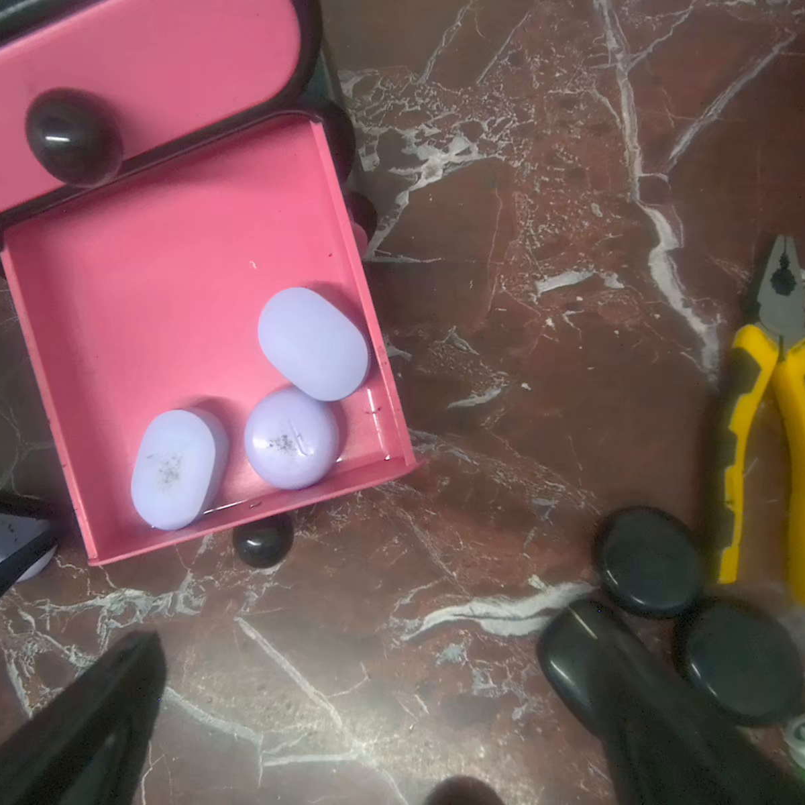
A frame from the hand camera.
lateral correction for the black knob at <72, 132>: Left
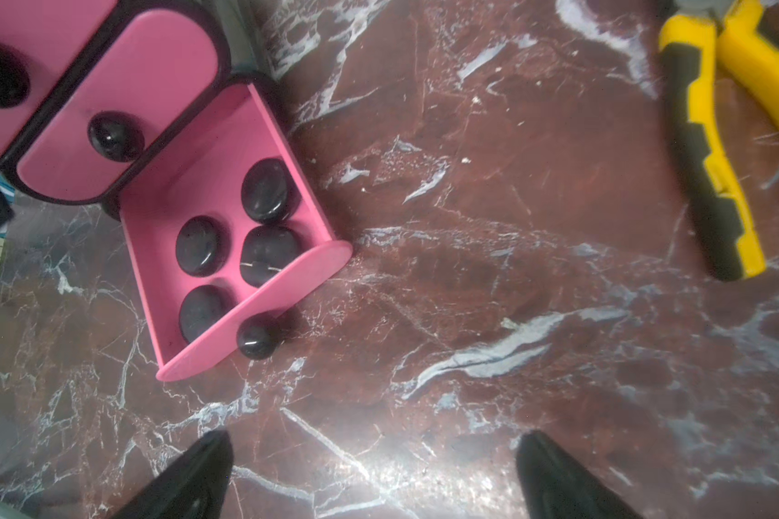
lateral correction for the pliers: Right
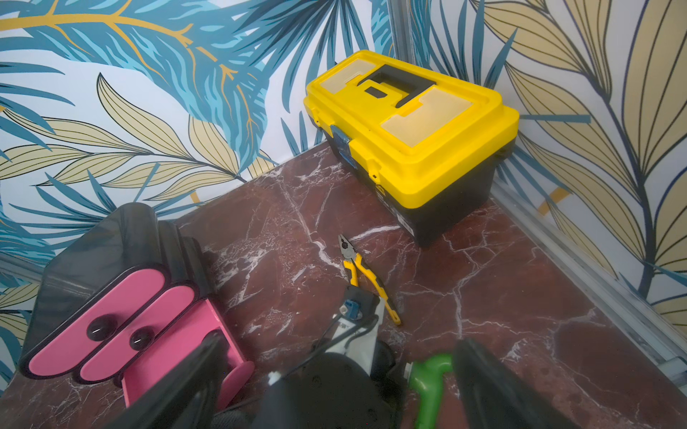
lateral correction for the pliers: Right
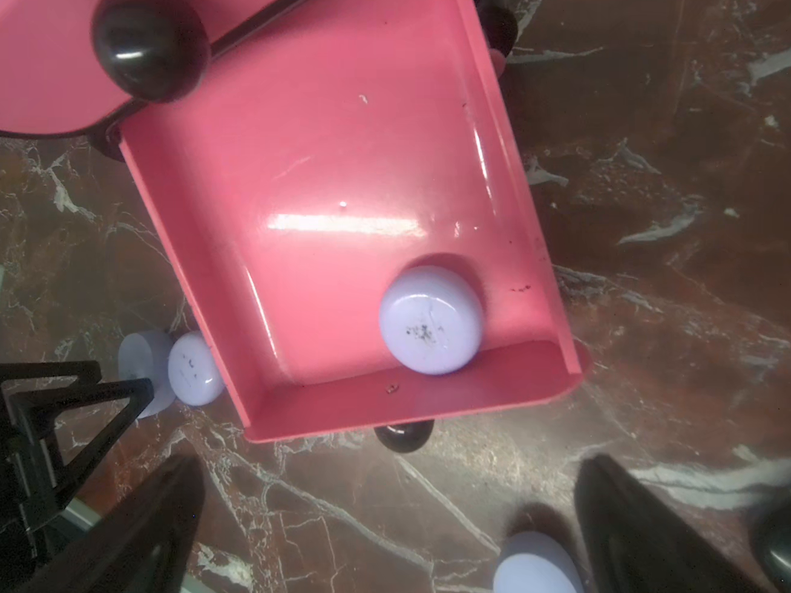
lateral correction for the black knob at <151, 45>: Left
